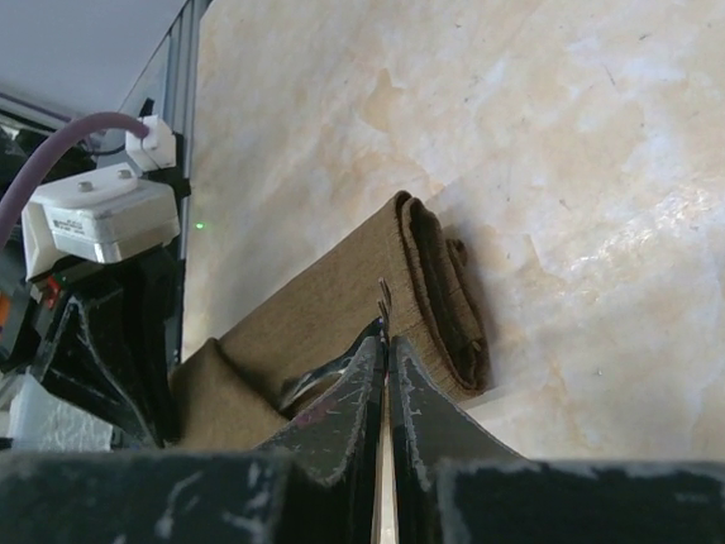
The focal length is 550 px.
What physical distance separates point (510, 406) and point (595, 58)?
0.131m

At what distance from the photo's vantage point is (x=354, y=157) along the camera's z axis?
30.5cm

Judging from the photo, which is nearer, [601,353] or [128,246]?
[601,353]

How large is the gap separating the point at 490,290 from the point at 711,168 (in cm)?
8.5

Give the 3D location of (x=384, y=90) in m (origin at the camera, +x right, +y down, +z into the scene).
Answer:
(0.012, -0.099, 0.298)

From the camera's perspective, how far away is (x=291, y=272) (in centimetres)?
32.9

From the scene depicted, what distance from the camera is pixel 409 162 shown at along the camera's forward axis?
0.874 feet

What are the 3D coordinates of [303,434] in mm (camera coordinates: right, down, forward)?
(-9, 25, 84)

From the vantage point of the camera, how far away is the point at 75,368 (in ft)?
0.980

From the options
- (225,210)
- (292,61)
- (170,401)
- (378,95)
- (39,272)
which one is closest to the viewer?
(39,272)

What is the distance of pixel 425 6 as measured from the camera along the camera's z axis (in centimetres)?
28.7

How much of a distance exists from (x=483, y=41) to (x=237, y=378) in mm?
205

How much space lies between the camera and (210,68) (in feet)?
1.763

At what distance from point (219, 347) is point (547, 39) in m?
0.230

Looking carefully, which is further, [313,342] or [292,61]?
[292,61]

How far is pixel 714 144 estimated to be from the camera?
15.5 cm

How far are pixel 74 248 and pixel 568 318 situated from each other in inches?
8.30

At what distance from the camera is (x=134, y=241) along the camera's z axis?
247 mm

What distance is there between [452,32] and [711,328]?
0.187 m

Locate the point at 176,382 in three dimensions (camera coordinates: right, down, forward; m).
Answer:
(-0.116, 0.069, 0.350)

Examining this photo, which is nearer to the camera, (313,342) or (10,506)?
(10,506)

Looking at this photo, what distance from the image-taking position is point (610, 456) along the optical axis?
0.519ft

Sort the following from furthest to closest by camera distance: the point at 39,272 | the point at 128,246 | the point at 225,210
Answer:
the point at 225,210
the point at 39,272
the point at 128,246
